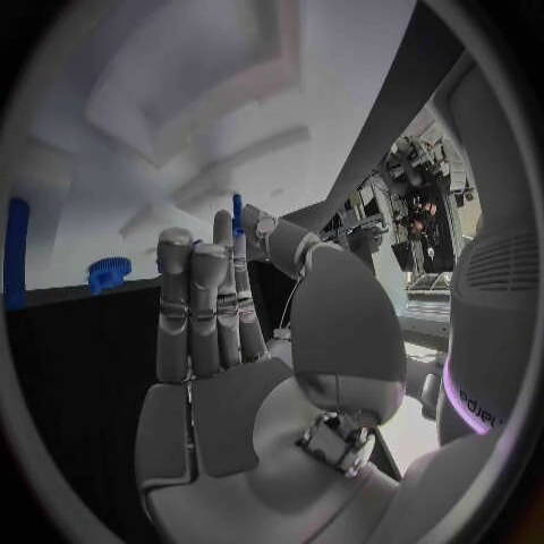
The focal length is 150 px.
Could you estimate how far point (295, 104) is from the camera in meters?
0.07

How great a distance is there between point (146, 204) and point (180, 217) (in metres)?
0.04

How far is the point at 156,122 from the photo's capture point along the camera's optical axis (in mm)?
45

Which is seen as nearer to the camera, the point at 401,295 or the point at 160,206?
the point at 160,206

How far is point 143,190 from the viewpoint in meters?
0.08

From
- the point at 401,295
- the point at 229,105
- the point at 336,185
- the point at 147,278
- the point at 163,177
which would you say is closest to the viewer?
the point at 229,105

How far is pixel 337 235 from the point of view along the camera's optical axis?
1.16 metres

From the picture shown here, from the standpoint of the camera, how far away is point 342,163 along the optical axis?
0.14 metres

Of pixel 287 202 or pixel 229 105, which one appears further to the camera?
pixel 287 202

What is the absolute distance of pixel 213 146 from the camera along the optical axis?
7.6cm

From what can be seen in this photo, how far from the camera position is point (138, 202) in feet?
0.28

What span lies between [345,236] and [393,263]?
7.804 feet

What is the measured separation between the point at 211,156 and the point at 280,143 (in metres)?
0.05

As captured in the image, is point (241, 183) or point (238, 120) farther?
point (241, 183)

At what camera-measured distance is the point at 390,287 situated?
8.498ft

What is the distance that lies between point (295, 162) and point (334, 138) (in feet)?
0.12

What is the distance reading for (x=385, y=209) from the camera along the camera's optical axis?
2306mm

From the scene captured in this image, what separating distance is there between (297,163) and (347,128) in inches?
1.92

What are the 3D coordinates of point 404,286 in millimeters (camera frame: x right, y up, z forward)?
(2901, -264, 2475)

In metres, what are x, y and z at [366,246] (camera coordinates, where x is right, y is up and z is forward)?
(0.918, 0.180, 1.237)

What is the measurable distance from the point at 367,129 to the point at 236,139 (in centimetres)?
11.2

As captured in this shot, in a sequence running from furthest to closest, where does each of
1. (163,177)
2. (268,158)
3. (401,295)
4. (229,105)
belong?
(401,295), (268,158), (163,177), (229,105)

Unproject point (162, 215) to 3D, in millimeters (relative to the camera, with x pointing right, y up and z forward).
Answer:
(-95, 40, 116)
